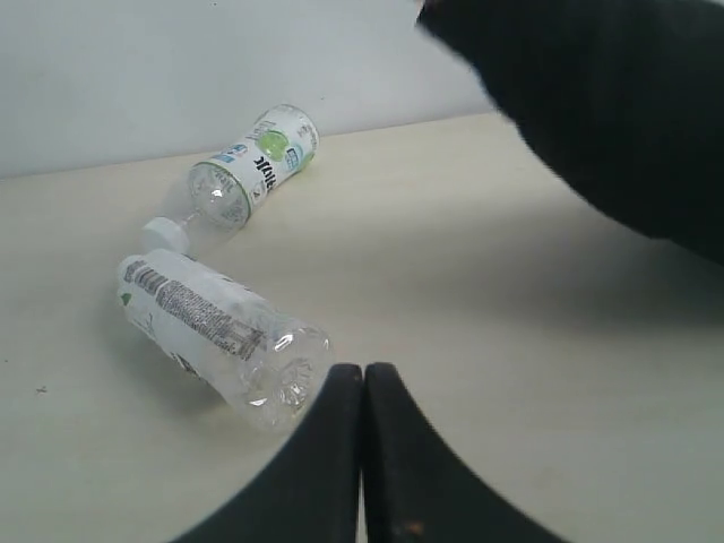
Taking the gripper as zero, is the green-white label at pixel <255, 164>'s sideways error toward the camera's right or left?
left
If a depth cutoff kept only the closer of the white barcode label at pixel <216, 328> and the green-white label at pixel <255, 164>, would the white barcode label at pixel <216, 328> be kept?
yes
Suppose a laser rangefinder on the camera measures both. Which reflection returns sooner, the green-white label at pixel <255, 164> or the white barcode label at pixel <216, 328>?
the white barcode label
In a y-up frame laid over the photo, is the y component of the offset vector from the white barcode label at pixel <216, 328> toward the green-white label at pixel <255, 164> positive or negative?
positive
